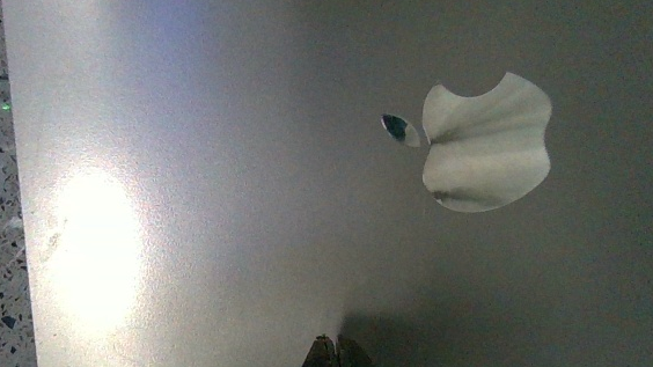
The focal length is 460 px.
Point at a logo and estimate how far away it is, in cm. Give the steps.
Position in the image: (489, 141)
Opposite edges: (486, 93), (488, 210)
Apparent size = sqrt((488 - 486)^2 + (210 - 93)^2) = 117 px
Actual size: about 2.7 cm
Depth = focal length * actual size / apparent size = 460 * 2.7 / 117 = 10.6 cm
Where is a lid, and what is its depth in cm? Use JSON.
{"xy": [215, 197], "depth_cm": 10.6}
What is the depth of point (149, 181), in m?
0.10
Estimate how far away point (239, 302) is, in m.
0.11
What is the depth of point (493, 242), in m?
0.11
